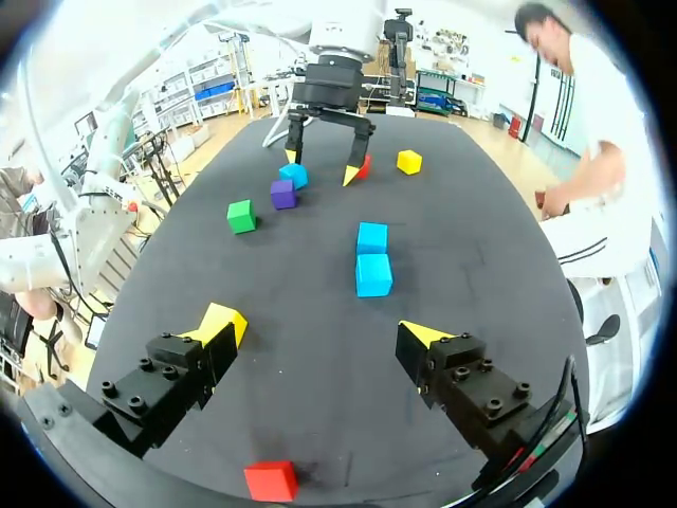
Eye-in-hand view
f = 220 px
Input: Edge to edge, how wide is the small light blue cube at [372, 267]? (in cm) Round it. Number only.
Output: 3
Input: From the camera, how far is the purple cube at [282, 195]? (in cm) Round it. Number only.
Output: 29
